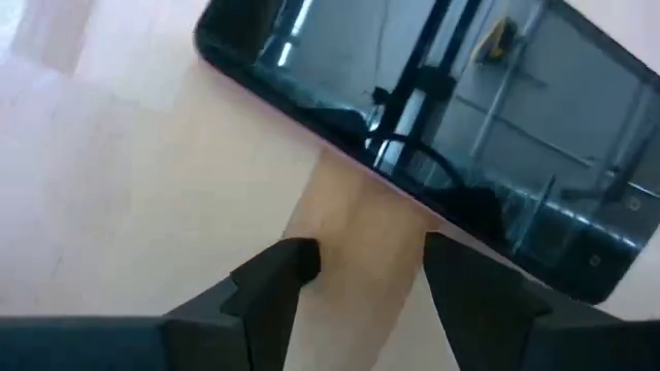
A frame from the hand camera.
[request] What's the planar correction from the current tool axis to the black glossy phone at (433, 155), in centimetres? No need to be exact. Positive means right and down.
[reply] +2, -3
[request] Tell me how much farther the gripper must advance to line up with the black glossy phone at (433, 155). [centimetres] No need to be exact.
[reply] 1
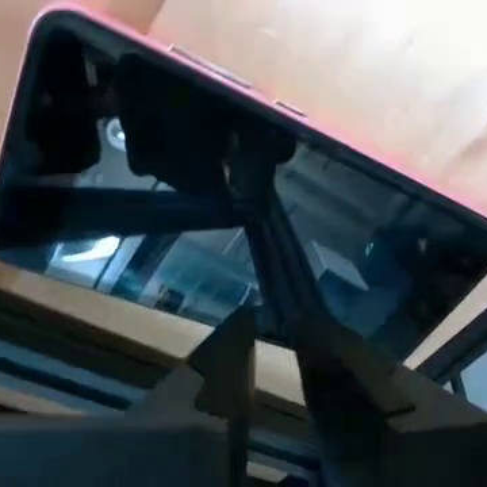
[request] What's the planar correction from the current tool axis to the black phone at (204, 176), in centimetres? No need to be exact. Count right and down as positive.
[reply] -2, -3
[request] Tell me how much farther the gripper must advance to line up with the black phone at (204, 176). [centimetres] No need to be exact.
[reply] 3
